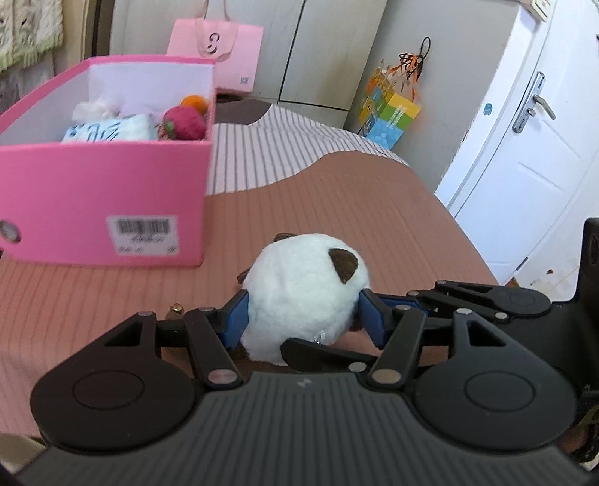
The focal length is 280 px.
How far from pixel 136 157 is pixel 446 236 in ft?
1.239

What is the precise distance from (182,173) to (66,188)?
80 mm

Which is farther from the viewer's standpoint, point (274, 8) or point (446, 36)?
point (274, 8)

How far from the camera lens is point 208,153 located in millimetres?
145

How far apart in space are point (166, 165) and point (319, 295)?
10.8 centimetres

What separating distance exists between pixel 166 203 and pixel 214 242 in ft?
0.278

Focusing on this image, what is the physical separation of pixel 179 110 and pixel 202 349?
290 millimetres

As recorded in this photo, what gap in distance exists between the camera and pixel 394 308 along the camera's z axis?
0.355 ft

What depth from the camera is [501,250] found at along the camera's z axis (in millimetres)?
1048

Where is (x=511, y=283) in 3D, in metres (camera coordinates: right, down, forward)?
(1.234, 0.316, 1.288)

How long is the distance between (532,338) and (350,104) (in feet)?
4.160

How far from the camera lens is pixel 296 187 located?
0.338 m

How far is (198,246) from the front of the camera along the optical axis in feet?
0.633

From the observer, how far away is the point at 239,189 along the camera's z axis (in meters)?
0.304

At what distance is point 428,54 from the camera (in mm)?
733

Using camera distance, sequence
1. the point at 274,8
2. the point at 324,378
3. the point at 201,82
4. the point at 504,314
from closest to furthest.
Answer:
the point at 324,378, the point at 504,314, the point at 201,82, the point at 274,8

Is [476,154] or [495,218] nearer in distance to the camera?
[476,154]

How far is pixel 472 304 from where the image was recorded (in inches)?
5.53

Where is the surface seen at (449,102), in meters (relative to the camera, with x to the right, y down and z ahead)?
(0.429, -0.376, 0.677)

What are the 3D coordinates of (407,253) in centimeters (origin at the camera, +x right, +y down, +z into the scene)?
(12.0, 2.6, 30.3)

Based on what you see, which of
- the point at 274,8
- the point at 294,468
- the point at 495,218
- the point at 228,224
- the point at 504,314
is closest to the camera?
the point at 294,468

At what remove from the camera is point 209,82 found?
1.135ft

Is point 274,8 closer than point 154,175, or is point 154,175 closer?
point 154,175
